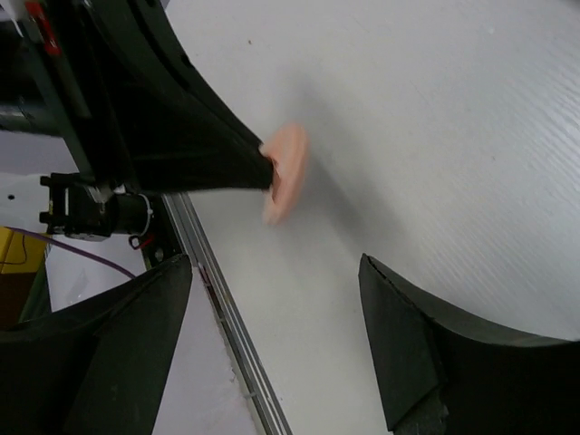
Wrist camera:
Prompt: Along the direction of approach, how far does the disc at pixel (x=287, y=169) lie ahead of the tips in centimeters?
Response: About 5cm

